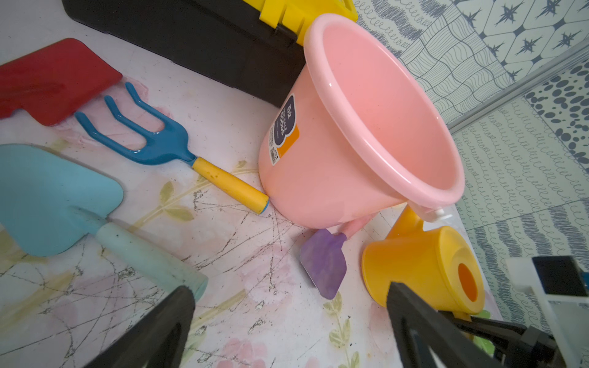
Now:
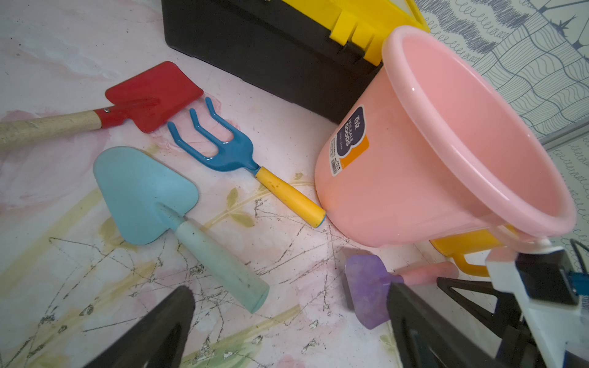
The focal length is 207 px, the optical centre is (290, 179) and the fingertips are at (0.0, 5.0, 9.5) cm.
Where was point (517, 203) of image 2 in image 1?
[417, 183]
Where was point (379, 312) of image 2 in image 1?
[336, 280]
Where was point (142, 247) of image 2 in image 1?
[53, 257]
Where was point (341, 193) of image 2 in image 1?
[281, 181]
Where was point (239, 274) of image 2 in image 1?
[172, 271]
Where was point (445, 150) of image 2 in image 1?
[358, 143]
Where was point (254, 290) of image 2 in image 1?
[189, 284]
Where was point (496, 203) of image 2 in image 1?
[400, 185]
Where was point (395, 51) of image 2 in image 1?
[315, 42]
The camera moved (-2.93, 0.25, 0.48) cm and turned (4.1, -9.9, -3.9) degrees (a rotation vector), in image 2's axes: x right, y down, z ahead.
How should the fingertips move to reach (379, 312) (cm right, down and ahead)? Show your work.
Match in image 1: (336, 280)
Lens distortion: small
Corrected for the turn = (336, 280) rotated by (-4.1, 9.9, 3.9) degrees = (370, 310)
Disparity in x = 370 − 379 = -9 px, too small to triangulate
Depth ≈ 24.6 cm
Right of the camera ≈ 10.7 cm
Down from the camera ≈ 14.9 cm
From the fingertips = (right, down, depth) − fingertips = (10.7, 14.9, 24.6) − (0.0, 5.0, 9.5) = (10.7, 9.9, 15.1) cm
Between the fingers? no
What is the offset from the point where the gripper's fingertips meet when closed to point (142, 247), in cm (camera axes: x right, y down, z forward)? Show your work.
Match in image 1: (53, 257)
Lens distortion: small
Corrected for the turn = (53, 257) rotated by (-4.1, 9.9, 3.9) degrees = (114, 247)
Disparity in x = 114 − 142 = -28 px
Pixels from centre = 114 − 290 = -176 px
Depth = (focal length × move right − pixels from centre × move ahead) ÷ disparity = (207 × (-2.93) − (-176) × 0.48) ÷ (-28) = (-606.51 − (-84.48)) ÷ (-28) = -522.03 ÷ (-28) = 18.6 cm
Right of the camera ≈ -13.4 cm
Down from the camera ≈ 5.7 cm
From the fingertips = (right, down, depth) − fingertips = (-13.4, 5.7, 18.6) − (0.0, 5.0, 9.5) = (-13.4, 0.7, 9.1) cm
Between the fingers? no
